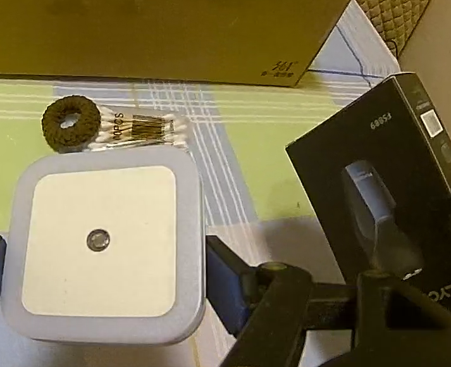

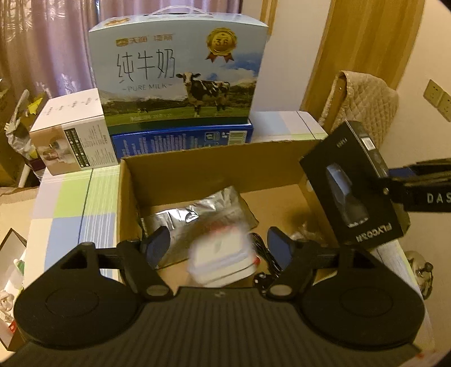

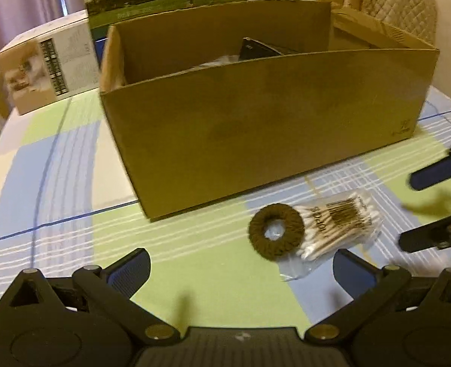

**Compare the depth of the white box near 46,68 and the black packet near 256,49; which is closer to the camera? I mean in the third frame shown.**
the black packet

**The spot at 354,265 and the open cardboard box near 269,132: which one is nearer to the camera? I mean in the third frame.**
the spot at 354,265

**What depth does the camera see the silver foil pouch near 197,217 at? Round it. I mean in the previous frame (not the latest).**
about 31 cm

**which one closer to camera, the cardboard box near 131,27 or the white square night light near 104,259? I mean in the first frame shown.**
the white square night light

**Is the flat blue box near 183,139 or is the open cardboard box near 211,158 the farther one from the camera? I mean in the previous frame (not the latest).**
the flat blue box

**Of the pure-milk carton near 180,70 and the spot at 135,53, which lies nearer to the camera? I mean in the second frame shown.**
the spot at 135,53

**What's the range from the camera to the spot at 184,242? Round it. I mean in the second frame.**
about 31 cm

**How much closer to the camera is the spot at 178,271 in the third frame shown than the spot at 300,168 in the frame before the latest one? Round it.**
19 cm

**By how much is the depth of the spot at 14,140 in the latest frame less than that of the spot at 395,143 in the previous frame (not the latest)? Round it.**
36 cm

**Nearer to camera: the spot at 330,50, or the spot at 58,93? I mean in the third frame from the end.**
the spot at 58,93

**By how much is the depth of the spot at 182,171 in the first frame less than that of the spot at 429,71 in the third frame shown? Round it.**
9 cm

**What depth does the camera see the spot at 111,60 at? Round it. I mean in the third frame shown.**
about 22 cm

